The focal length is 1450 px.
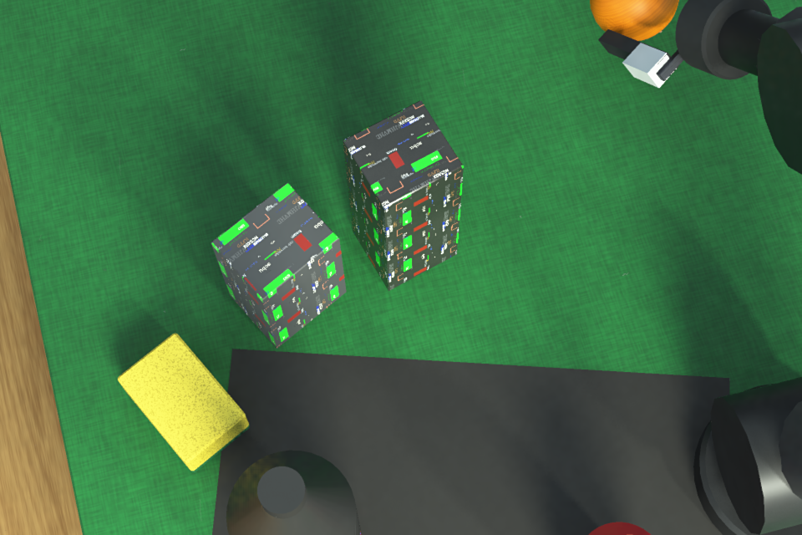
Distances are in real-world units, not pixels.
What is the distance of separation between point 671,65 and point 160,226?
18.55 inches

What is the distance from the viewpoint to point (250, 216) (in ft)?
3.84

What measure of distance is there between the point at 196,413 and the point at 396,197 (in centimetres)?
25.9

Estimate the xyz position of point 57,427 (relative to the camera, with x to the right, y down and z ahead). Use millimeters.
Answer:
(-470, 219, 1981)

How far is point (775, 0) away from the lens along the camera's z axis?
1.38m

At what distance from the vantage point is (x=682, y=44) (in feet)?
3.89

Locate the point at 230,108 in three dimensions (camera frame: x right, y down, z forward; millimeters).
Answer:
(-158, -148, 1347)

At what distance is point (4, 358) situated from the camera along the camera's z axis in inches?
79.39

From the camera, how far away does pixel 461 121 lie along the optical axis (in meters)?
1.34

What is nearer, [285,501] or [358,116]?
[285,501]

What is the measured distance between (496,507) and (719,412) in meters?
0.21

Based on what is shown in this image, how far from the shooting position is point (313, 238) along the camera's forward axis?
116.2cm

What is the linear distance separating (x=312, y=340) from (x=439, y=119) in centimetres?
24.2

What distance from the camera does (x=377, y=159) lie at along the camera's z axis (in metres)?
1.12

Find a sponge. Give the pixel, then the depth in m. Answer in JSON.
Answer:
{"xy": [184, 402], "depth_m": 1.207}

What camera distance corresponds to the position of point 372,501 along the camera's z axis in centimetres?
121.7

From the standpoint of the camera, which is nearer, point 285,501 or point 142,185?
point 285,501

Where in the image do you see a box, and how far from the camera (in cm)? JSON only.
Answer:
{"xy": [281, 264], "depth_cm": 115.4}

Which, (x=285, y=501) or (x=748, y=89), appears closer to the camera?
(x=285, y=501)
